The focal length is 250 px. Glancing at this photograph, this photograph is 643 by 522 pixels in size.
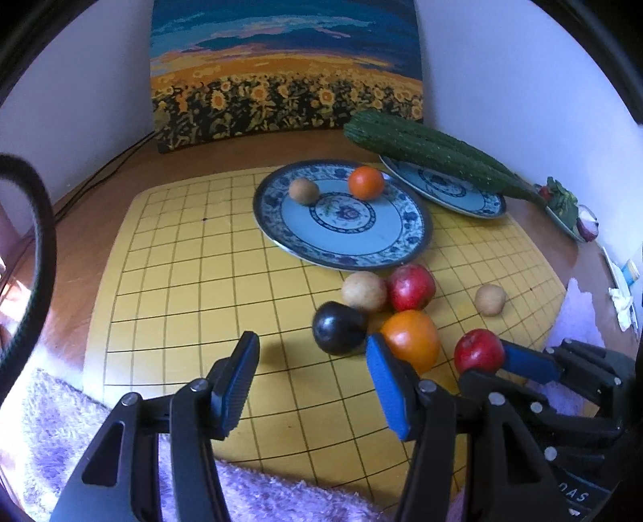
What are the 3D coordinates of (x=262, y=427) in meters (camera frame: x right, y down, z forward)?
(-0.024, 0.075, 0.103)

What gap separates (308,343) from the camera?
0.438ft

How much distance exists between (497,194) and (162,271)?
0.378 metres

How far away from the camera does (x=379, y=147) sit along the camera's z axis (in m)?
0.235

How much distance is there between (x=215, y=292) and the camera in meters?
0.149

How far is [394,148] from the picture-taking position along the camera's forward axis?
0.754ft

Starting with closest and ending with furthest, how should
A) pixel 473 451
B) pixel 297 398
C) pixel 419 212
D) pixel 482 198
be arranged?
pixel 473 451, pixel 297 398, pixel 419 212, pixel 482 198

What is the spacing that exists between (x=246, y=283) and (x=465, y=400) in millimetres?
137

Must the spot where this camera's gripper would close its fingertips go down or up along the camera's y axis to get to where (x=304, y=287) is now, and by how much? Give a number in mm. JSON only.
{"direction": "up", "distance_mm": 27}

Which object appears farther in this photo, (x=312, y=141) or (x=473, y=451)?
(x=312, y=141)

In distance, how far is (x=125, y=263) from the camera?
0.158 m

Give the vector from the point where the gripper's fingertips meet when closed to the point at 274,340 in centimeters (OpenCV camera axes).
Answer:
(-2.0, 0.2, 0.3)

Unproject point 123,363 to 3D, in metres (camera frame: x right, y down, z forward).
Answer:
(-0.115, 0.054, 0.111)

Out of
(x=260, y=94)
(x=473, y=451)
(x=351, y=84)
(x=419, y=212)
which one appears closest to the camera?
(x=473, y=451)

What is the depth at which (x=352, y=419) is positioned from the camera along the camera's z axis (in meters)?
0.108

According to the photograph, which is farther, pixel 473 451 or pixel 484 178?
pixel 484 178

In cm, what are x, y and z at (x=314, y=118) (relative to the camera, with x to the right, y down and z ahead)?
(0.5, -25.3, 34.2)

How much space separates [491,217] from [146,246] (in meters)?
0.329

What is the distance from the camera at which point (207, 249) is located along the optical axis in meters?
0.172

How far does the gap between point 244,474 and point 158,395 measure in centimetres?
6.3

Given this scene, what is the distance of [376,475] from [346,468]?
0.016 m

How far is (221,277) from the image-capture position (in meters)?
0.157

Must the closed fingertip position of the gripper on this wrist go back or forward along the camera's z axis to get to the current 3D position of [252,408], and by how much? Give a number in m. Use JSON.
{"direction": "back", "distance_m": 0.023}

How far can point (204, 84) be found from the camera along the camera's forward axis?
256mm

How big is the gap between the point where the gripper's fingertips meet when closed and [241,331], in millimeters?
40

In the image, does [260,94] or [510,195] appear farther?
[260,94]

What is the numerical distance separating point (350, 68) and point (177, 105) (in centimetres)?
28.6
